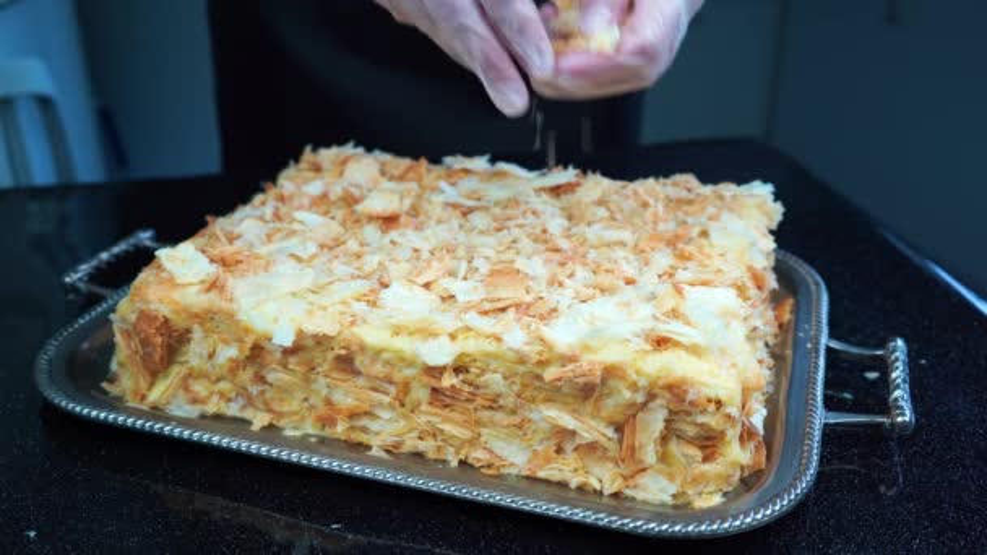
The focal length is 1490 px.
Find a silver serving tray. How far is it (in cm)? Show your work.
Position in the image: (632, 516)
Opposite edges: (41, 387), (905, 432)
Size in pixels = √((905 - 41)² + (432 - 387)²) = 865 px
Real size ≈ 39.9 cm
Distance from the camera = focal length · real size / size in pixels = 1490 · 39.9 / 865 = 68.7 cm
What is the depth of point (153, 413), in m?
0.711
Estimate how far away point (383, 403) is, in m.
0.685
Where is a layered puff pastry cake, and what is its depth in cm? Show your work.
Position in the image: (476, 322)
Opposite edges: (120, 302), (773, 336)
Size in pixels = √((773 - 120)² + (336 - 302)²) = 654 px
Real size ≈ 30.8 cm
Distance from the camera = focal length · real size / size in pixels = 1490 · 30.8 / 654 = 70.2 cm
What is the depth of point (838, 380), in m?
0.767
